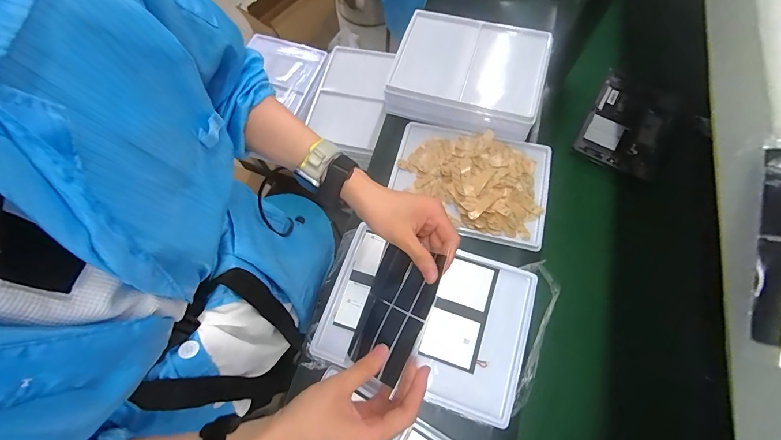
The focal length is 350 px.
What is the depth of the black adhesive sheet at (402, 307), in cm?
38.4
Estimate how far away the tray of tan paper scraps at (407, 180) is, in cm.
74.1
